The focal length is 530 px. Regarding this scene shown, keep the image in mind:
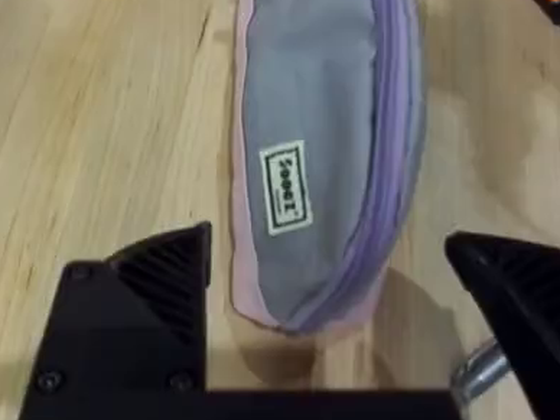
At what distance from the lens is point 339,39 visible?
0.228 metres

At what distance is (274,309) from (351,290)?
1.31 inches

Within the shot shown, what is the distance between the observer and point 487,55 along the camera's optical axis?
0.352 metres

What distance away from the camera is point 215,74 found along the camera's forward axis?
0.312m

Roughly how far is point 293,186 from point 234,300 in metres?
0.068

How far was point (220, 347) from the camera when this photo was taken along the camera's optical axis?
0.257 meters

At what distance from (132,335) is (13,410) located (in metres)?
0.167

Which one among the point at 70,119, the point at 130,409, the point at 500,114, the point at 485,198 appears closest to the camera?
the point at 130,409

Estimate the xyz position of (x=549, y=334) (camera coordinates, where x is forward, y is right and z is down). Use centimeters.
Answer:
(14.8, 7.0, 3.3)

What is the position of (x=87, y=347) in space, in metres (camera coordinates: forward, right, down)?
(0.104, -0.039, 0.028)

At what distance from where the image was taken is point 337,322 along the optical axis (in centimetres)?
25.0

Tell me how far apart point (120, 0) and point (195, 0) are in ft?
0.154

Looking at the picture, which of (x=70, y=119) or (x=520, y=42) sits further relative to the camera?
(x=520, y=42)

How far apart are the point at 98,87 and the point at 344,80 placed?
153 millimetres

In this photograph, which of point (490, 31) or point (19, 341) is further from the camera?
point (490, 31)

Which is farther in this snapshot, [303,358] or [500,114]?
[500,114]

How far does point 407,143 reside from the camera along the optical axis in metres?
0.204

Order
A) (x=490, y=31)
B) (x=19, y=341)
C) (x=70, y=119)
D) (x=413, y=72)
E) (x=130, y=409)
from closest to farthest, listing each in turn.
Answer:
(x=130, y=409) → (x=413, y=72) → (x=19, y=341) → (x=70, y=119) → (x=490, y=31)

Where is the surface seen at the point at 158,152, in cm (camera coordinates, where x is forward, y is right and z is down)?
(28.8, -6.8, -3.2)

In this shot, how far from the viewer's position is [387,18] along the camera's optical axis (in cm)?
22.2

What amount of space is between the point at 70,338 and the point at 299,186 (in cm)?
13.2

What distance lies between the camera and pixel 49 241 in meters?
0.260

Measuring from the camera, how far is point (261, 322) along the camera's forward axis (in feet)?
0.872
